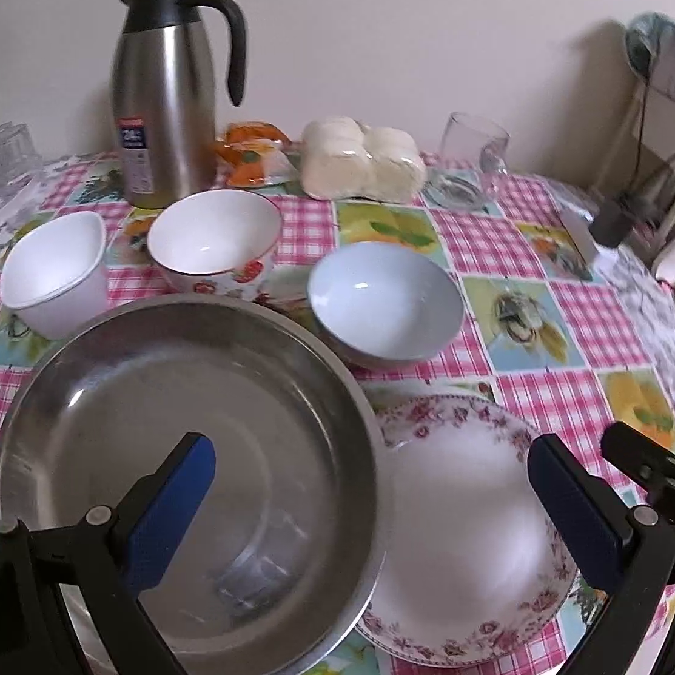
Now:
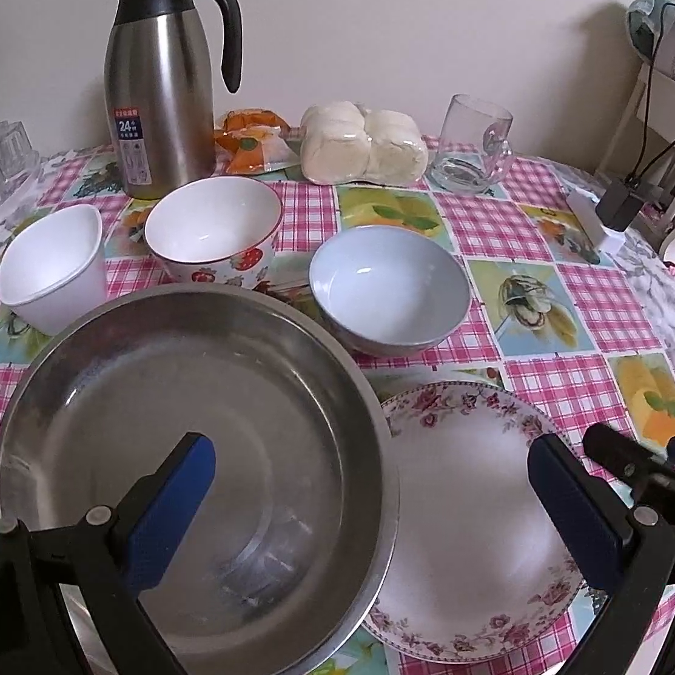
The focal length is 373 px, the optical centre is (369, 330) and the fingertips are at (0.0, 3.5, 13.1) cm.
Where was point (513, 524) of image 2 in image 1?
[503, 535]
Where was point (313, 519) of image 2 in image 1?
[309, 525]
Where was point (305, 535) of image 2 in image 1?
[301, 540]
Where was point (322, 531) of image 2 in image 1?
[318, 537]
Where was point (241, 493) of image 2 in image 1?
[239, 497]
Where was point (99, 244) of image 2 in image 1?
[102, 251]
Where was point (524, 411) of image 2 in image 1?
[514, 424]
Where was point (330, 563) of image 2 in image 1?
[325, 567]
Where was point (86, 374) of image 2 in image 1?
[88, 379]
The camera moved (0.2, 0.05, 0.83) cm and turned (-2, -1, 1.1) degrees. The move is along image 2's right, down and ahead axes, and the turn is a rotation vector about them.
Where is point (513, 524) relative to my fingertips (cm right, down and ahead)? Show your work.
Match in image 1: (503, 535)
Lens distortion: too large to triangulate
Depth ≈ 20.8 cm
Right of the camera ≈ 9.5 cm
Down from the camera ≈ 12.8 cm
Offset = (right, down, depth) − fingertips = (9.5, 12.8, 20.8) − (0.0, 3.5, 13.1) = (9.5, 9.3, 7.7) cm
Between the fingers? no
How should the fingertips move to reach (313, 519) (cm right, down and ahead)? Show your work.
Match in image 1: (309, 525)
Lens distortion: too large to triangulate
Depth ≈ 17.1 cm
Right of the camera ≈ -2.8 cm
Down from the camera ≈ 9.6 cm
Offset = (right, down, depth) − fingertips = (-2.8, 9.6, 17.1) − (0.0, 3.5, 13.1) = (-2.8, 6.1, 4.0) cm
Between the fingers? no
